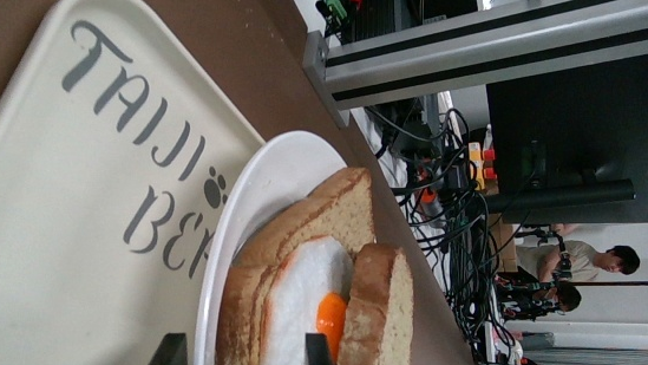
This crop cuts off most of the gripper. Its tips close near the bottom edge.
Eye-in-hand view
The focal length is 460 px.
how far is the plate @ [289, 167] in front of gripper along the direction its pointing
Use a full sentence.
To be level with the plate @ [289, 167], the gripper must still advance 0.079 m.

How deep is the fried egg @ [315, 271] relative to the fingertips, in the gripper's pointing direction? Use a full sentence.
In the pointing direction, the distance still to close between the jaws and the fried egg is 0.062 m.

Check whether the fried egg lies right of the TCP.
Yes.

Say the move that gets the fingers lined up with the tray @ [61, 256]. Use a full sentence.
The sideways and vertical offset from the gripper's axis to the tray @ [61, 256] is 0.057 m left and 0.041 m up.

Report the horizontal and vertical correction that brings the gripper in line with the plate @ [289, 167]. Use a full sentence.
The lateral and vertical move bringing the gripper in line with the plate @ [289, 167] is 0.018 m right and 0.065 m up.

